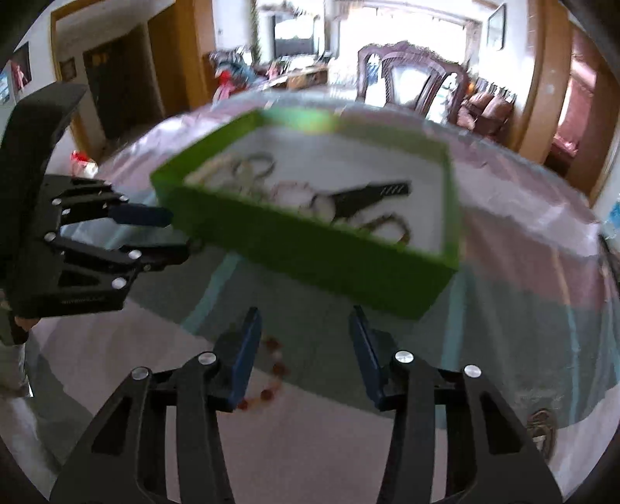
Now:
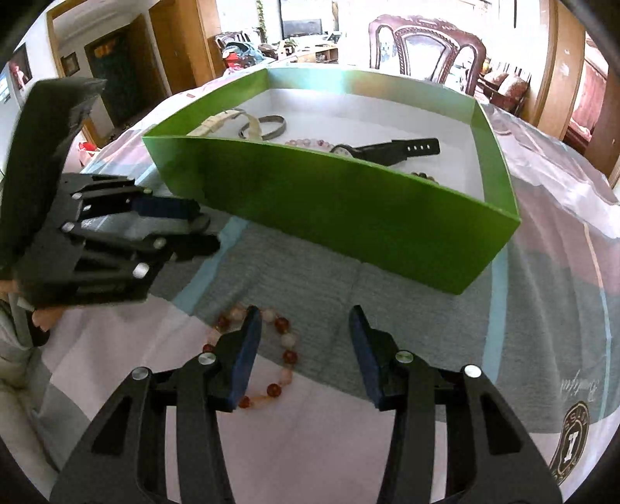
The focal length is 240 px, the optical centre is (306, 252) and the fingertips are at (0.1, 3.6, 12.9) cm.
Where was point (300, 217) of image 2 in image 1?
[283, 258]
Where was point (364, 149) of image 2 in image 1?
[342, 195]
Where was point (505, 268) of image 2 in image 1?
[462, 296]
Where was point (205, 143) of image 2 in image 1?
[204, 194]
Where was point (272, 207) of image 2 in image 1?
[257, 245]
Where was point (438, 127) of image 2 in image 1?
[412, 167]
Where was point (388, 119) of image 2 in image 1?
[367, 158]
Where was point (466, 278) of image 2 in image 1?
[420, 308]
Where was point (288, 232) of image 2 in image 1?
[272, 269]
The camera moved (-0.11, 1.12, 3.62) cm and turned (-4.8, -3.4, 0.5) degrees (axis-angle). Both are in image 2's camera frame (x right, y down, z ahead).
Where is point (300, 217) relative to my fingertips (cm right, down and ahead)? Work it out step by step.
Same point in image 1: (283, 258)
Lens distortion: small
Without the rotation = (283, 258) rotated by (4.8, 3.4, -0.5) degrees = (297, 238)
Parallax in y = 238 - 217 = 21 px
Pixels from centre = 238 - 252 = -14 px
Depth = (focal length * move down - pixels from centre * move ahead) / parallax = (240 * 1.12 - (-14) * 3.62) / 21 = (268.8 - (-50.68)) / 21 = 319.48 / 21 = 15.2 cm
Right of the camera = (x - centre x) * depth / focal length = (300 - 306) * 15.2 / 240 = -0.4 cm
Down from the camera = (y - centre y) * depth / focal length = (217 - 252) * 15.2 / 240 = -2.2 cm
From the fingertips = (right, down, depth) - fingertips = (-0.4, -2.2, 15.2) - (0.1, 3.6, 12.9) = (-0.5, -5.8, 2.3) cm
Between the fingers? no
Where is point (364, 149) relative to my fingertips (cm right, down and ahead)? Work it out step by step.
Same point in image 1: (342, 195)
Lens distortion: too large to triangulate
Depth by eye: about 17.3 cm
Right of the camera: about 4.6 cm
Down from the camera: about -8.2 cm
From the fingertips = (right, down, depth) - fingertips = (4.6, -8.2, 17.3) - (0.1, 3.6, 12.9) = (4.5, -11.8, 4.4) cm
Between the fingers? no
